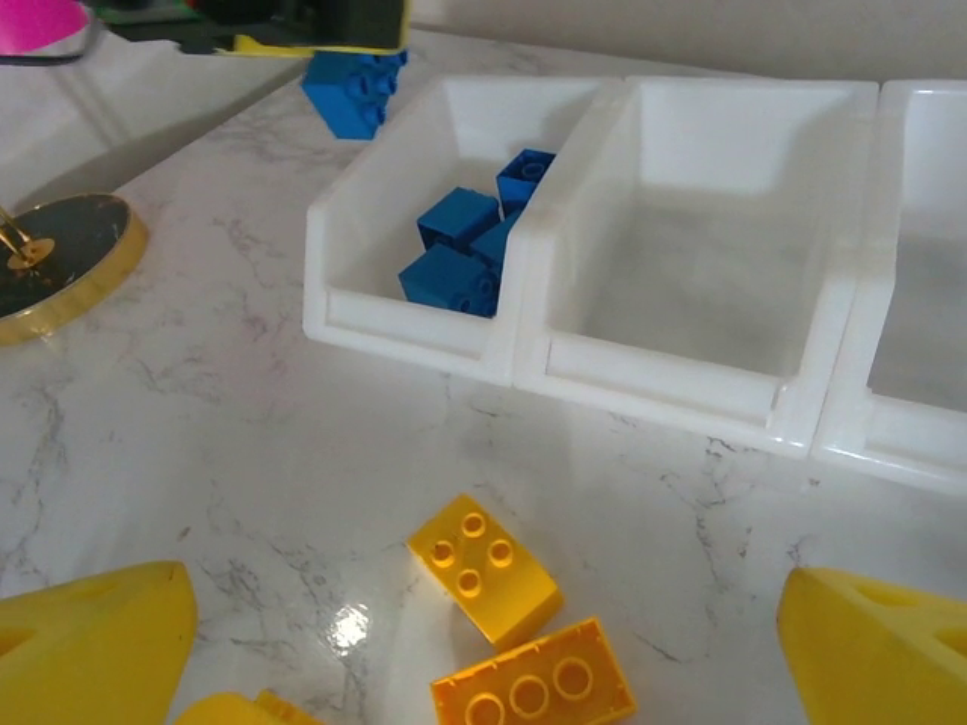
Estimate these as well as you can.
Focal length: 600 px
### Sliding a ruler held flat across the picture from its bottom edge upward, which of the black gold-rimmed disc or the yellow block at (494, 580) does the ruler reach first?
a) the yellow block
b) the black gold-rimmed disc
a

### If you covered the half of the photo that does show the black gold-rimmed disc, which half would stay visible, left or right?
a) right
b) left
a

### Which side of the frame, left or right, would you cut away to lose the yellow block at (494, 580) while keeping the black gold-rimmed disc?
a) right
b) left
a

